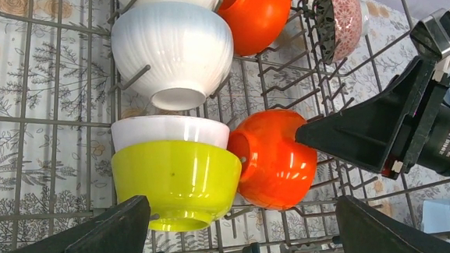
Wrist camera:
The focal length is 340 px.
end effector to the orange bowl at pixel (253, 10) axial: 297 millimeters
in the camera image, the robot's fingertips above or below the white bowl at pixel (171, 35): below
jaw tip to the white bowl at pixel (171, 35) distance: 185 millimeters
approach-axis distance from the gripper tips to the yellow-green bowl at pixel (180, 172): 69 millimeters
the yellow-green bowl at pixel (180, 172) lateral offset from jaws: left by 49 millimeters
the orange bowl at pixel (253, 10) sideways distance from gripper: right by 7 millimeters
